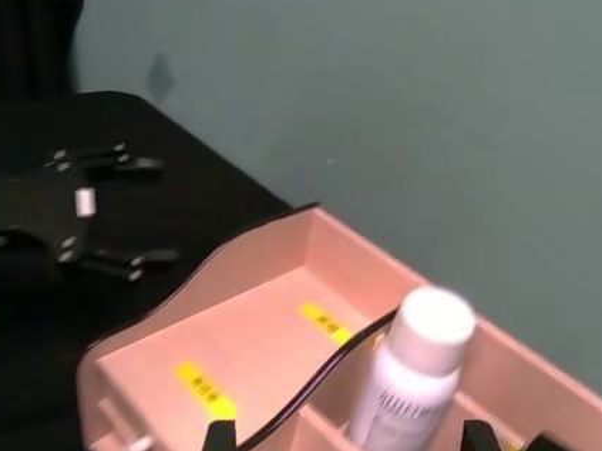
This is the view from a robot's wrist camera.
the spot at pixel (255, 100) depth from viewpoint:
27 inches
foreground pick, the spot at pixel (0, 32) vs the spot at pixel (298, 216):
The spot at pixel (298, 216)
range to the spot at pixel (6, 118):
30 inches
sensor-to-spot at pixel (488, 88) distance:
18 inches
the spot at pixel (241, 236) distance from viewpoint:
15 inches
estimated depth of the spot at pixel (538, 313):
19 inches
